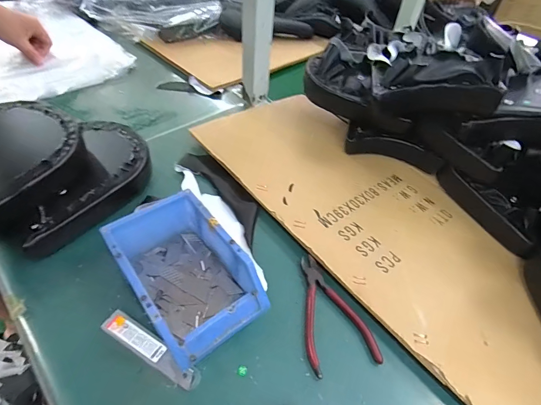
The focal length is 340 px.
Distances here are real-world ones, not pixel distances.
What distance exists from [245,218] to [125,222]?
17.0 centimetres

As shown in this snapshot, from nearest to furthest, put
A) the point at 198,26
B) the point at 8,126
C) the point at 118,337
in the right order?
the point at 118,337, the point at 8,126, the point at 198,26

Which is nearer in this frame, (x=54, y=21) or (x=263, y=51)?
(x=263, y=51)

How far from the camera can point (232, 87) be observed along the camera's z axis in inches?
30.45

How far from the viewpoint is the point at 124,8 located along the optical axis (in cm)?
91.2

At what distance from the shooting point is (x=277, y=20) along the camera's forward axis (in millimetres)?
943

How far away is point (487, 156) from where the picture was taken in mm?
518

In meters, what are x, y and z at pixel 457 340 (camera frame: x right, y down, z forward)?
(0.223, 0.164, 0.397)

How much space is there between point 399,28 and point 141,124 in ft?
2.468

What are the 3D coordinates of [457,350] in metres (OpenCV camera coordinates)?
(0.218, 0.173, 0.389)

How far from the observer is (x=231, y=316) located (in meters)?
0.381

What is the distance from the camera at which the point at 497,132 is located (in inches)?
20.56

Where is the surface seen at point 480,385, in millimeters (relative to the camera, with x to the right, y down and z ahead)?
(231, 201, 365)

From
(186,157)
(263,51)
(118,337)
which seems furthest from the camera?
(263,51)

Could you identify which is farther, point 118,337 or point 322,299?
point 322,299

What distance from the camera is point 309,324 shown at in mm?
412

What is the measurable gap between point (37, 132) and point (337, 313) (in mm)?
467

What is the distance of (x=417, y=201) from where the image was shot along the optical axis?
56.3cm

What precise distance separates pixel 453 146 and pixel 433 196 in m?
0.089

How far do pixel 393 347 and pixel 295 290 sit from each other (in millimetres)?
135

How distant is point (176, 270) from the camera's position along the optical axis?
1.489 ft

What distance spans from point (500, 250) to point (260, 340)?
0.383 meters

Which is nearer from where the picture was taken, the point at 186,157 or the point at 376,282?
the point at 376,282
